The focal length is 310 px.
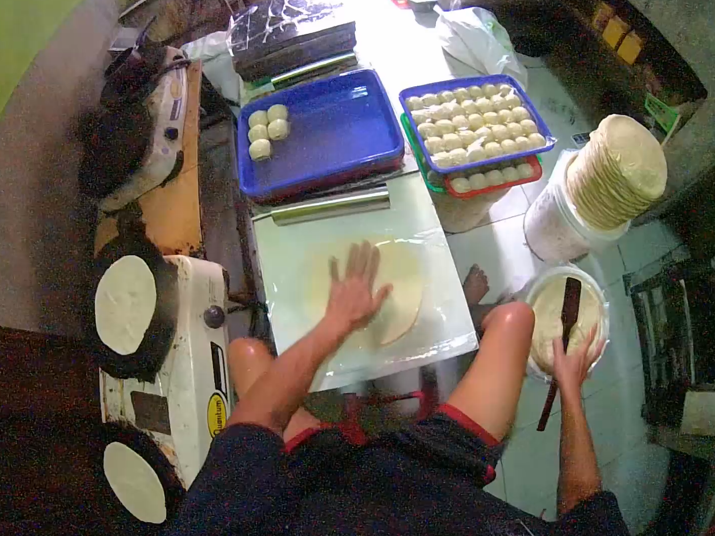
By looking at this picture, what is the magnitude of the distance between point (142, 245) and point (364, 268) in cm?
53.2

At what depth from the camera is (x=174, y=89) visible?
0.80 meters

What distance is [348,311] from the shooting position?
22.63 inches

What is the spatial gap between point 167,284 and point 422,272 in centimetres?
52.5

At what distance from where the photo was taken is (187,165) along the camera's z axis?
30.25 inches

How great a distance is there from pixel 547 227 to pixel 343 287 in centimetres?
71.0

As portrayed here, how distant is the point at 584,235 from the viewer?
2.387ft

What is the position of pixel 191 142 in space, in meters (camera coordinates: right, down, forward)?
(-0.502, -0.378, 0.788)

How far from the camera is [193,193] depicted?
0.75 m

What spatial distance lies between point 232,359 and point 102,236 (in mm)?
472

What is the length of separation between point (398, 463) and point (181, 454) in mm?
449

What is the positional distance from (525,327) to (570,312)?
0.22m

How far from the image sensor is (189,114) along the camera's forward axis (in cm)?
81.0

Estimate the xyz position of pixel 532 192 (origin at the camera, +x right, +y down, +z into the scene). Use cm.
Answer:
(73.2, -30.3, 111.7)

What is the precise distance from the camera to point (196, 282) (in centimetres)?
59.2

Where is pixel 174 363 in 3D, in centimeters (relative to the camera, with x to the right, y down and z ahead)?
(-37.8, 20.4, 54.5)

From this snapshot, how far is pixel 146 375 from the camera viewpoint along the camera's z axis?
0.53 meters

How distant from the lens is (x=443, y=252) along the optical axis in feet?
1.98
